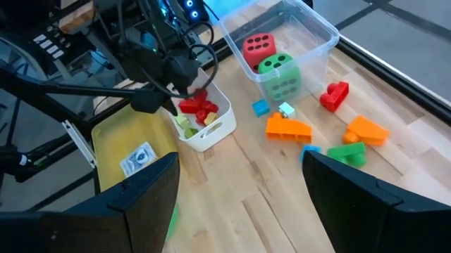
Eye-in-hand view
Would you say the red block at pixel x=331, y=98 is narrower than 0.03 m? True or false?
=> False.
Tell me whether the small blue block at pixel x=261, y=106 is left or right of the red block at pixel x=331, y=98 in the image.
=> Left.
